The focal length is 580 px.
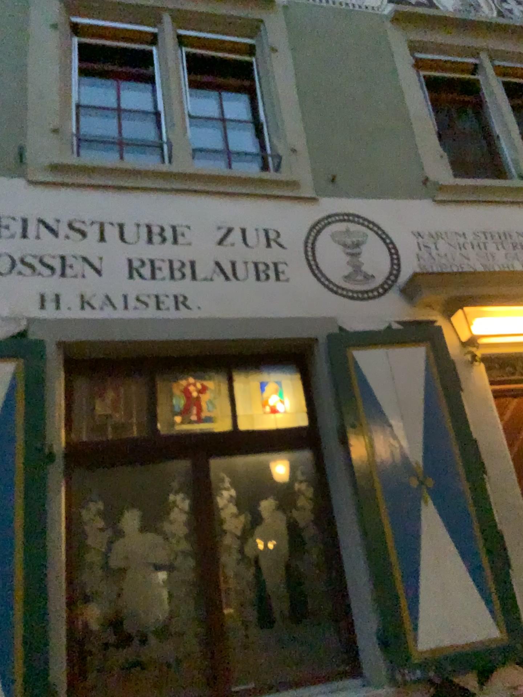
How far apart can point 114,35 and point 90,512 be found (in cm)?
349

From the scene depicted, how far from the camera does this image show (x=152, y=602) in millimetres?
3062

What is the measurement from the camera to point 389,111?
461cm

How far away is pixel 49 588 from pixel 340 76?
13.5 ft

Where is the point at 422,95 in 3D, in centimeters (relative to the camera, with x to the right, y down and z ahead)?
(133, -202, 479)

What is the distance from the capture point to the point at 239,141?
4.40 metres

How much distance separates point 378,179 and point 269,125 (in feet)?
3.03

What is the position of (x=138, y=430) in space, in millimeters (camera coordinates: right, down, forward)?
(-707, 519, 3410)

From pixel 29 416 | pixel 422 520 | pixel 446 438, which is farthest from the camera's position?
pixel 446 438

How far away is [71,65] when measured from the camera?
13.5 ft

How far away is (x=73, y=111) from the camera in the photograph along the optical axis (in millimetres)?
4047

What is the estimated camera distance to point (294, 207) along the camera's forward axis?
4047 millimetres

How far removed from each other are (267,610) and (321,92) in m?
3.69

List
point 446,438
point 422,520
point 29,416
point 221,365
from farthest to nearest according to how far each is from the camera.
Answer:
point 221,365 → point 446,438 → point 422,520 → point 29,416

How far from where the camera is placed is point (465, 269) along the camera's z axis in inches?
162

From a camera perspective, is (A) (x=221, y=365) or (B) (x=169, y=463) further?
(A) (x=221, y=365)

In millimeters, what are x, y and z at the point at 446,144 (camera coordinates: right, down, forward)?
(1488, -1572, 4668)

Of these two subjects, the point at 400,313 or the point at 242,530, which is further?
the point at 400,313

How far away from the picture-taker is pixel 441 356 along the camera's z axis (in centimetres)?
367

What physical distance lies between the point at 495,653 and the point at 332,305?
7.01ft

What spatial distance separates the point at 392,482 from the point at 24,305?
7.53 ft

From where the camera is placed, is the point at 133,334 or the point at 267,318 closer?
the point at 133,334

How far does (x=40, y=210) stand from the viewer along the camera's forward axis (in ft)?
11.7
